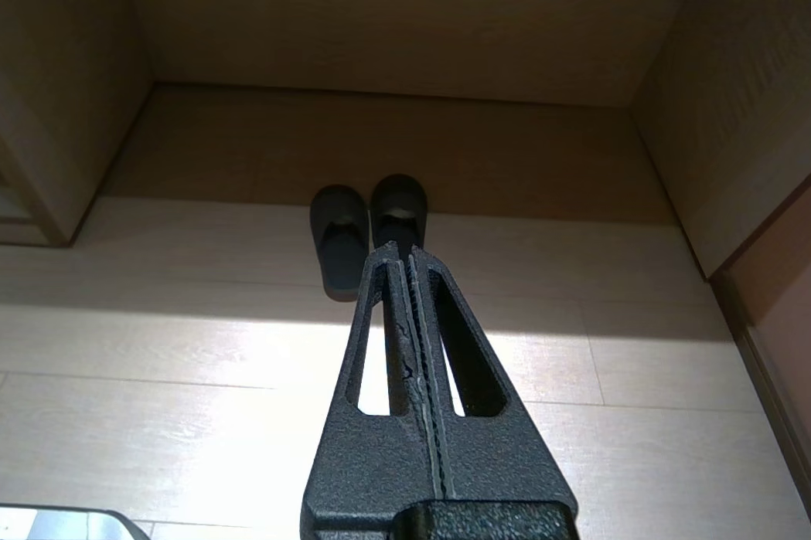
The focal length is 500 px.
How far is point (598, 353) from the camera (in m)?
0.81
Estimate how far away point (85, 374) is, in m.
0.77
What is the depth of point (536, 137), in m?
1.13
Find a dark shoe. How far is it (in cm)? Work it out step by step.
Position in the image: (338, 209)
Endpoints: (314, 244), (367, 242)
Size in the image = √((367 - 314)² + (244 - 242)²) = 53 px
Actual size ≈ 9.6 cm
Depth = focal length · actual size / size in the image = 500 · 9.6 / 53 = 90.6 cm
